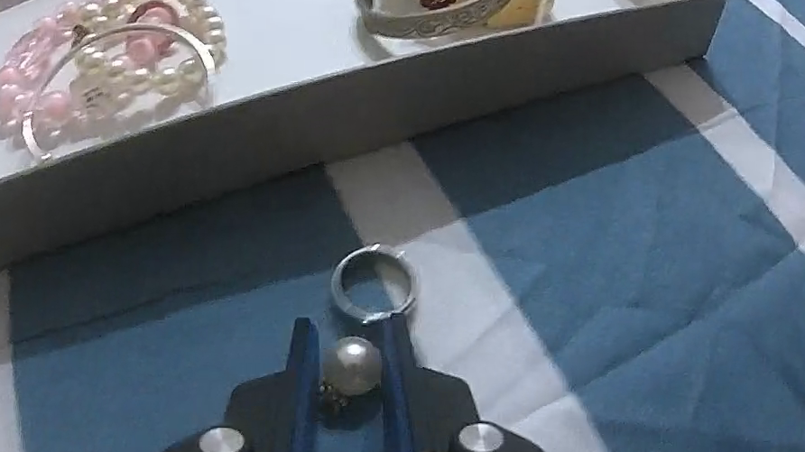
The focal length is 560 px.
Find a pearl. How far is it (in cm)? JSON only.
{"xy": [354, 363], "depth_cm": 11.8}
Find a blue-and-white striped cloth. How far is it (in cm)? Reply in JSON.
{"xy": [745, 269], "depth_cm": 13.6}
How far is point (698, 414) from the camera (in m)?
0.111
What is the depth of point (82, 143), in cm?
17.4
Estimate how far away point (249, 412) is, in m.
0.082
